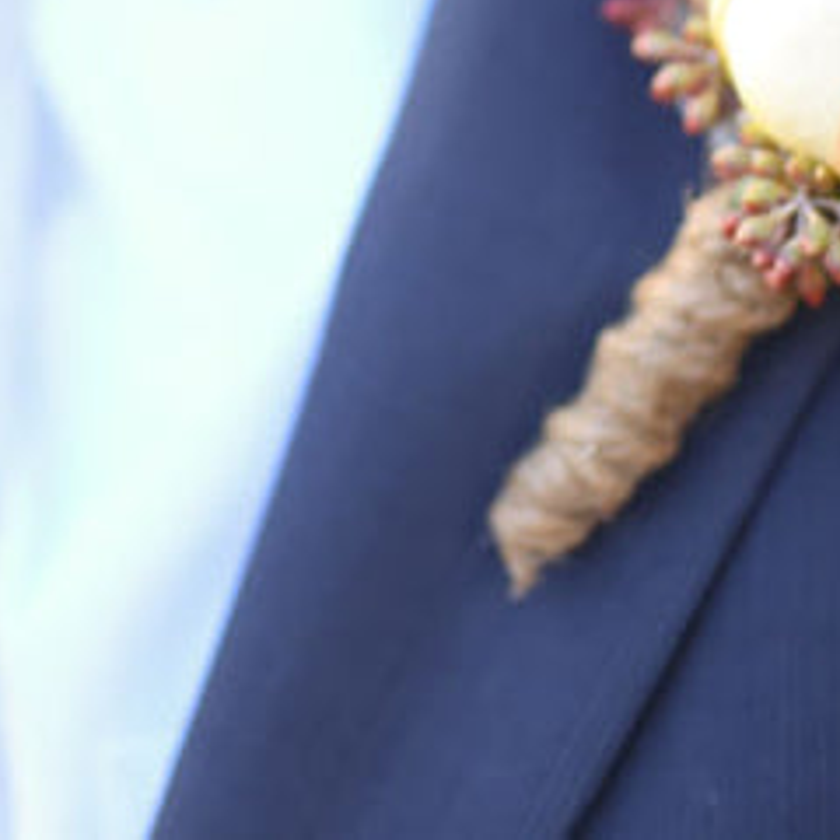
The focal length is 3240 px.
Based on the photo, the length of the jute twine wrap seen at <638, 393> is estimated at 4.2 centimeters.
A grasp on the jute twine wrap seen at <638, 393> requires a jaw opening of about 1.2 centimeters.
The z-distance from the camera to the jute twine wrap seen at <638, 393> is 33.8 centimeters.
